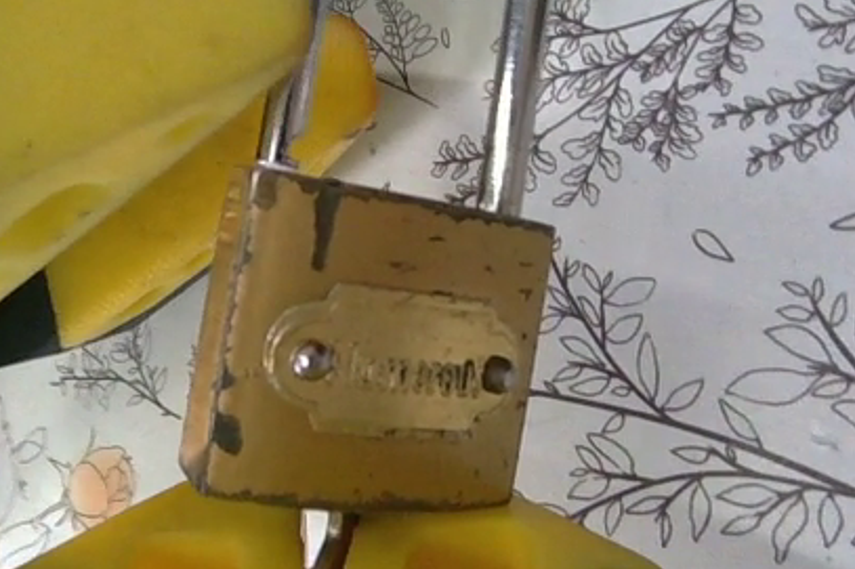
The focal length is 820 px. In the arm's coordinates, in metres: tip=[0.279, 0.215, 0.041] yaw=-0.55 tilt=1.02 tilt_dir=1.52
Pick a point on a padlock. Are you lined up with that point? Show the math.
Padlock: pixel (372, 357)
Where the gripper would land if it went straight down: (452, 496)
Gap right in the image ≈ 0.023 m, ignoring height (the point only appears left of the landing spot because of the viewpoint)
Gap up in the image ≈ 0.009 m
Image right, in the arm's axes = (cos(yaw), sin(yaw)) = (cos(-0.55), sin(-0.55)) = (0.853, -0.523)
Image up, in the arm's axes = (-sin(yaw), cos(yaw)) = (0.523, 0.853)
Move = gap right · image right + gap up · image up = 0.023 · (0.853, -0.523) + 0.009 · (0.523, 0.853) = (0.024, -0.004) m
New position = tip + move = (0.279, 0.215) + (0.024, -0.004) = (0.303, 0.211) m
Length of the move = √(0.024² + (-0.004)²) = 0.024 m
Lined up (within 0.02 m)? 0.024 ≥ 0.02, so no
